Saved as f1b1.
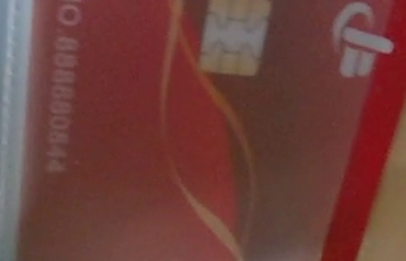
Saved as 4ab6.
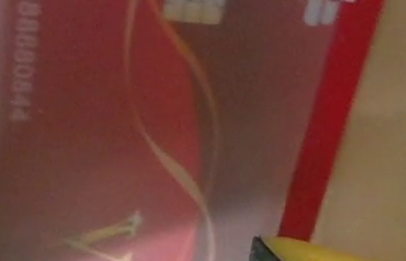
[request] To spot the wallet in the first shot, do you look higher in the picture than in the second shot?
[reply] No
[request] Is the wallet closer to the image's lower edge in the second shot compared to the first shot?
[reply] No
